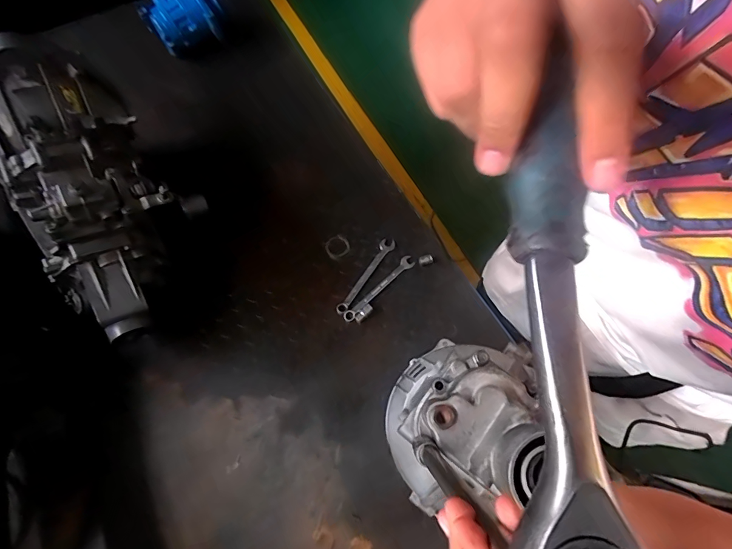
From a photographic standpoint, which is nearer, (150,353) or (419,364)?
(419,364)

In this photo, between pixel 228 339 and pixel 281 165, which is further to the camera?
pixel 281 165

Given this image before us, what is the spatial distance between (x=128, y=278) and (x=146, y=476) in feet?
1.10

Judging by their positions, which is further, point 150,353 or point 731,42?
point 150,353

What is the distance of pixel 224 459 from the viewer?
0.68 meters

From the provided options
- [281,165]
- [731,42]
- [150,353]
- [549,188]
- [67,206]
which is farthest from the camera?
[281,165]

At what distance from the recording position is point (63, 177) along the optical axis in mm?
690

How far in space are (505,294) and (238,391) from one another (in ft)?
1.70

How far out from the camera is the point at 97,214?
0.65 metres

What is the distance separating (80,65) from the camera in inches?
29.36

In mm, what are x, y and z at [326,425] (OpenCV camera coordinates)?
(-71, 270, 709)

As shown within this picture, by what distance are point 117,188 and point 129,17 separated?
0.57m

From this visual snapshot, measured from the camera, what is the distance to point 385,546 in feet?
2.05

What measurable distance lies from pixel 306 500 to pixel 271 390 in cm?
19.2

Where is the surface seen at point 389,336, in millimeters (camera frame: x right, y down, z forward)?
(45, 121, 768)

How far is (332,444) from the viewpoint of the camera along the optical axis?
27.39 inches

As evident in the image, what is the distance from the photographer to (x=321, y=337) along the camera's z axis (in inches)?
30.20

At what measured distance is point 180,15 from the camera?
3.188 feet

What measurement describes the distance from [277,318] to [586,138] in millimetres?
700

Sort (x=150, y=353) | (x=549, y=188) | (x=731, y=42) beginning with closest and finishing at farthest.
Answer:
(x=549, y=188) < (x=731, y=42) < (x=150, y=353)

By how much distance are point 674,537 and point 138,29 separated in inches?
50.43

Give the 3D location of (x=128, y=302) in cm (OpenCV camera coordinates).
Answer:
(-40.3, 4.7, 67.2)

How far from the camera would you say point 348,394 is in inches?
28.87
